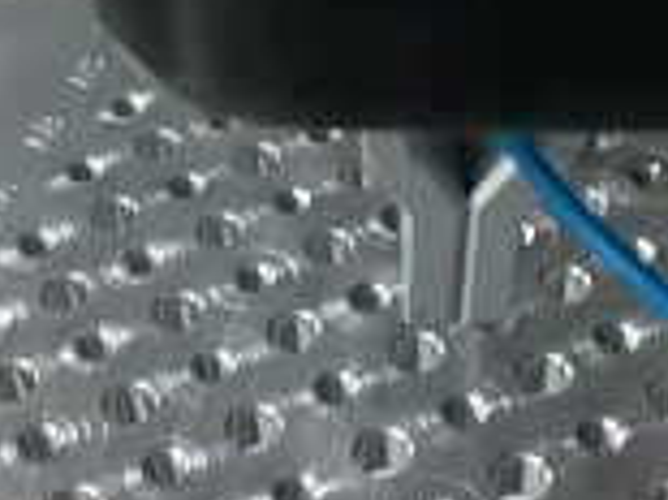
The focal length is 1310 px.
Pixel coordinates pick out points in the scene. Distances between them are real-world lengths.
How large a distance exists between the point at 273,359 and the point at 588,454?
0.166 ft

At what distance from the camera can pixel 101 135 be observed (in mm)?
250

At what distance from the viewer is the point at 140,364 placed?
0.678ft

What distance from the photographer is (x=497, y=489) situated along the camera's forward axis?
0.18 metres

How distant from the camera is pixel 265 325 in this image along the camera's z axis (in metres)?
0.21

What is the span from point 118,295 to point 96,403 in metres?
0.02

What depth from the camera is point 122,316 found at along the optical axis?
215 mm

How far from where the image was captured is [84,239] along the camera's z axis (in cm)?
22.9

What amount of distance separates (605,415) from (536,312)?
0.02 m

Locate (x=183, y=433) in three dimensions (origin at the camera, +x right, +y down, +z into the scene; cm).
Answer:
(-2.2, 2.7, 19.6)

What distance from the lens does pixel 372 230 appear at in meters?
0.23

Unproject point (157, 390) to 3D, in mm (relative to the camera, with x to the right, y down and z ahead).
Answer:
(-27, 21, 202)

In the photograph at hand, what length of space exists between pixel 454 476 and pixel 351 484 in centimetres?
1.5

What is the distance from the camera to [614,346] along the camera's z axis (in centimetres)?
20.5

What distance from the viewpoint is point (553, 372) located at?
0.20 meters

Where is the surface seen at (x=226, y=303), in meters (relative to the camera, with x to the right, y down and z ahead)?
(-0.018, 0.009, 0.215)

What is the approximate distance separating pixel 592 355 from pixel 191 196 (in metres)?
0.08

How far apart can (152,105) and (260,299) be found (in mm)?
59
